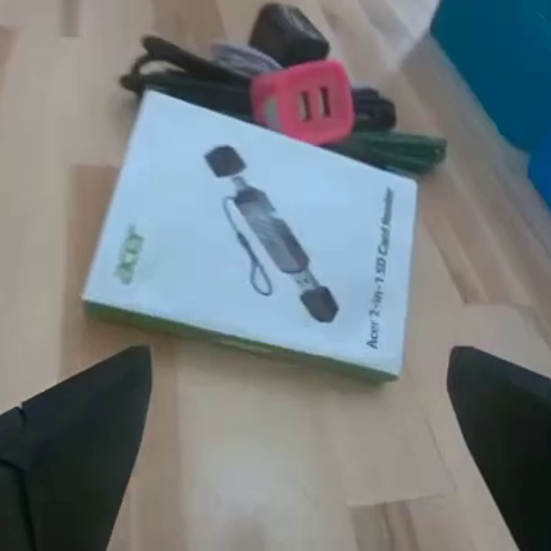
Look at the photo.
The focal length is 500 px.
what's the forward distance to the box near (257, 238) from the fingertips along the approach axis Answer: 80 millimetres
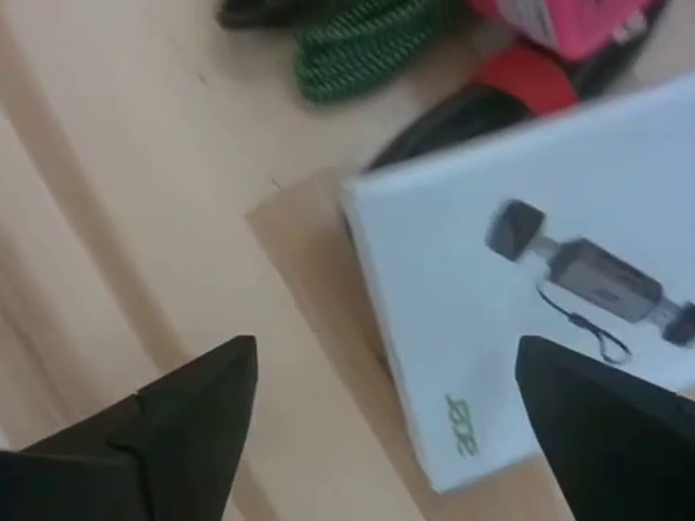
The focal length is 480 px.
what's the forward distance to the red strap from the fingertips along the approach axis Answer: 45 millimetres
